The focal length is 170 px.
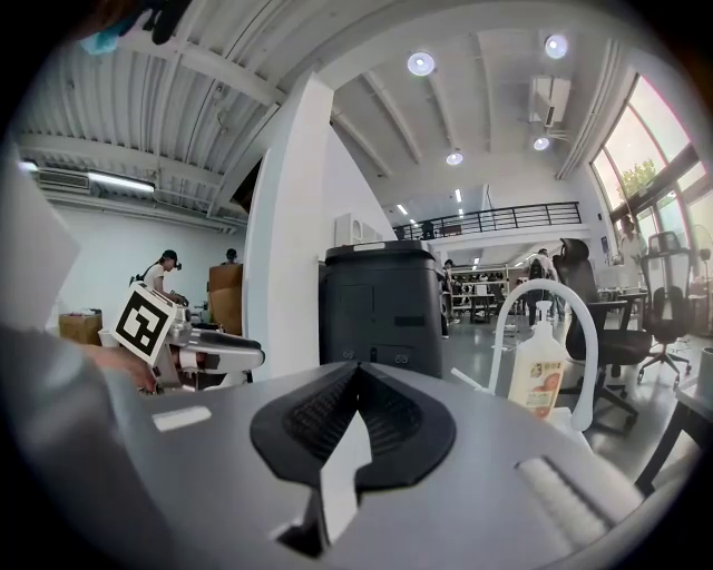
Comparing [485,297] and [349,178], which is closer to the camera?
[349,178]

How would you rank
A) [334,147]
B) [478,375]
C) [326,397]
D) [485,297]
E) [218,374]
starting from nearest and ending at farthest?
[326,397], [218,374], [478,375], [334,147], [485,297]

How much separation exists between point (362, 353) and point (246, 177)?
104.51 inches

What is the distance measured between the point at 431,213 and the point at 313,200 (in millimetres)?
6197

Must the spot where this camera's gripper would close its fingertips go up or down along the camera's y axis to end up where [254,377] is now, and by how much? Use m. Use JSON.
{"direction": "down", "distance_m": 0.381}

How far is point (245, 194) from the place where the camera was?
2232 mm

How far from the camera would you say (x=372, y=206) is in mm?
3173

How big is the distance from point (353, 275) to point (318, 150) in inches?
27.44

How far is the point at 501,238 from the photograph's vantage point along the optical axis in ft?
13.651

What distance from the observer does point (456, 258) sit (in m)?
5.433

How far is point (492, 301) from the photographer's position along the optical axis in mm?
3632

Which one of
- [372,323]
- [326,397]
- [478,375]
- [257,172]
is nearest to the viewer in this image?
[326,397]

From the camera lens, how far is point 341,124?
12.111ft

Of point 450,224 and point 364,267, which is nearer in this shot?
point 364,267

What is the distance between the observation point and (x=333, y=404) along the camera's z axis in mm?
80

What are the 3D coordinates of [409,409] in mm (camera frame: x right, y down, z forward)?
(22, 58, 63)

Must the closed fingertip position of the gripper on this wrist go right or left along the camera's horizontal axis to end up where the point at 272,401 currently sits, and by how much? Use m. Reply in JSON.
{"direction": "left", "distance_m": 0.030}

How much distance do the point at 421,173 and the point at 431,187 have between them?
67.9 centimetres

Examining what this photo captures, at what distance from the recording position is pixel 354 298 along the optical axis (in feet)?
2.363

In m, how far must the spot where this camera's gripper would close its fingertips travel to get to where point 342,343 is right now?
0.662

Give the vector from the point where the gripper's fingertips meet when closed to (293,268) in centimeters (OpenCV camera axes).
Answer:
(-25.8, -9.3, 53.0)

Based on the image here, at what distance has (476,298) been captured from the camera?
12.769ft

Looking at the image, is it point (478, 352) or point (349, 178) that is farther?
point (349, 178)

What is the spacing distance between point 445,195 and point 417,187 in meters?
1.024

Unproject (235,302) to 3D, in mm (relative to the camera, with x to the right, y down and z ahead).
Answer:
(-1154, 215, 1337)

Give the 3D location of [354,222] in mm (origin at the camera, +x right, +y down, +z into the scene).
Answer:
(-77, -765, 2185)

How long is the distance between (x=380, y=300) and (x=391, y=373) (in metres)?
0.596
